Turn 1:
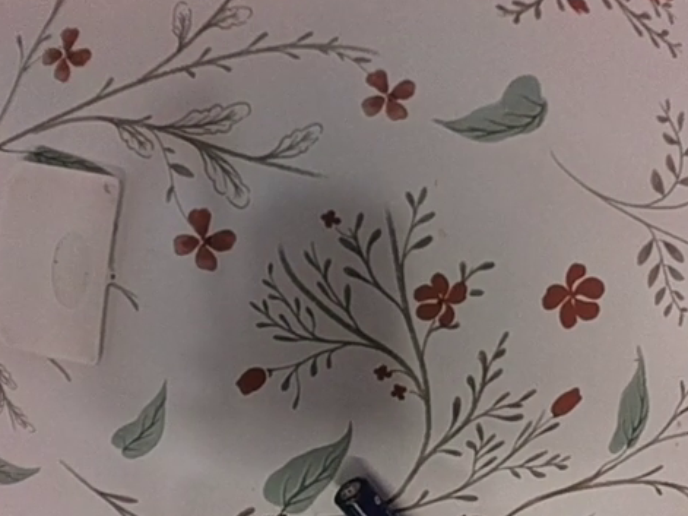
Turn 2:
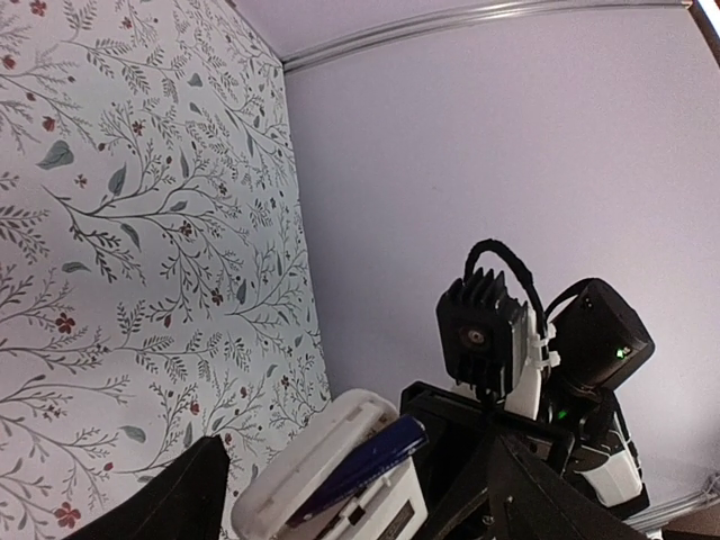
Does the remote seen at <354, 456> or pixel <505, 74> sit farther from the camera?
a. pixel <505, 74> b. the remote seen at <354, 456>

a. pixel <505, 74>

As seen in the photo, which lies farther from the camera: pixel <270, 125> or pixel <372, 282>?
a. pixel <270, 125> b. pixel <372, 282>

b. pixel <372, 282>

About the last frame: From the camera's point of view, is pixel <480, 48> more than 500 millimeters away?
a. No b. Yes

b. Yes

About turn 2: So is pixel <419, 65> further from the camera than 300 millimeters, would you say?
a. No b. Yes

b. Yes

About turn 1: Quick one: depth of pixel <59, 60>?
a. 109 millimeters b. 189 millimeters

a. 109 millimeters

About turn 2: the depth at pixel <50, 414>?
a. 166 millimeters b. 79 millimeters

a. 166 millimeters

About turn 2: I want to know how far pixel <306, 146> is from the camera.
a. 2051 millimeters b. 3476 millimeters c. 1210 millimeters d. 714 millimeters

d. 714 millimeters

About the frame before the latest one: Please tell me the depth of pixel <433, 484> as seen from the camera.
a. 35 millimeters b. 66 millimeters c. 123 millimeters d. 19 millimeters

c. 123 millimeters

